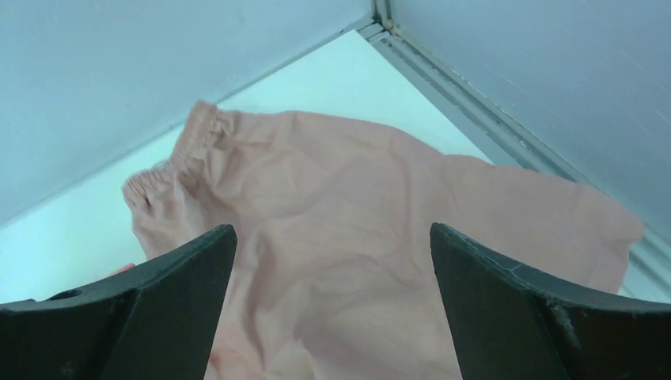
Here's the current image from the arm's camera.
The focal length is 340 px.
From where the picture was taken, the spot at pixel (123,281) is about 8.6 centimetres away.
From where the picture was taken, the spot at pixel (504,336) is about 8.5 centimetres away.
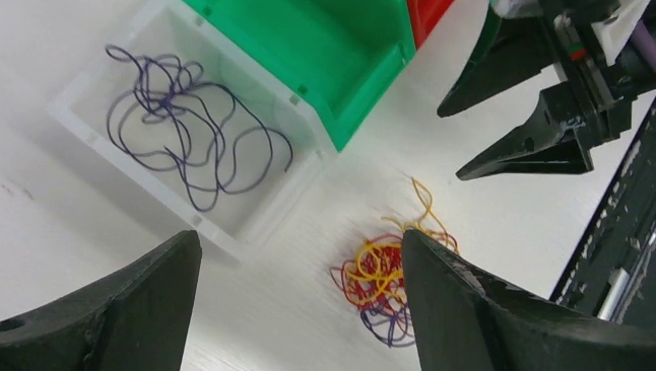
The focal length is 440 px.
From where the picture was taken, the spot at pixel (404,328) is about 40.6 centimetres away.
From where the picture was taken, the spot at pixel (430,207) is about 42.4 centimetres away.
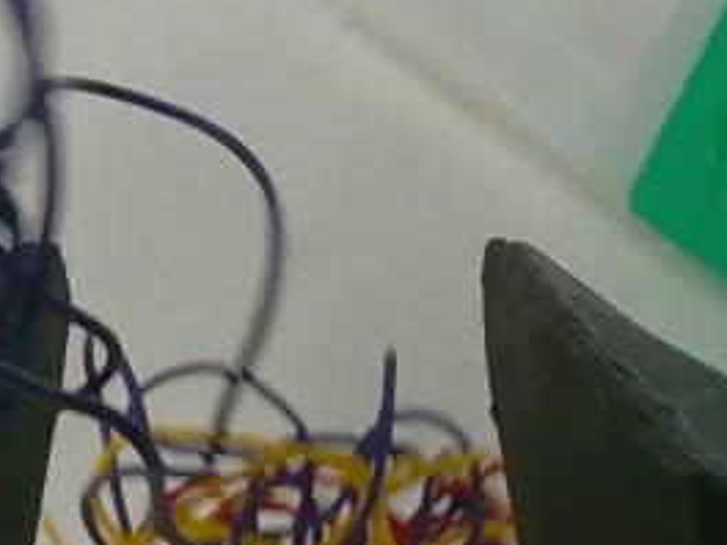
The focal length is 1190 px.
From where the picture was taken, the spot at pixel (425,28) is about 32.5 centimetres away.
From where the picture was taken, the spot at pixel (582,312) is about 11.7 centimetres away.
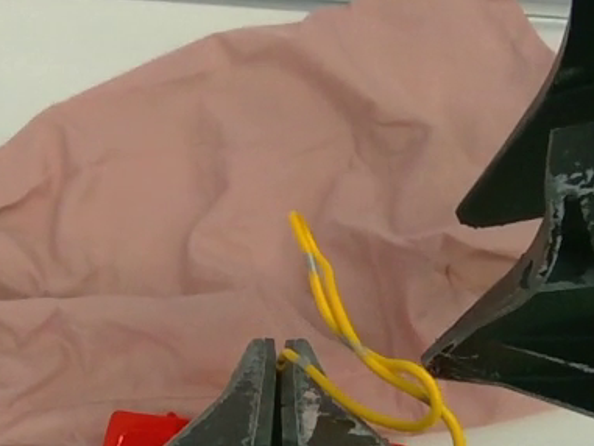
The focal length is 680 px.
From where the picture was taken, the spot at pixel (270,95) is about 47.9 centimetres away.
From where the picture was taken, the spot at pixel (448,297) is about 38.0 centimetres away.
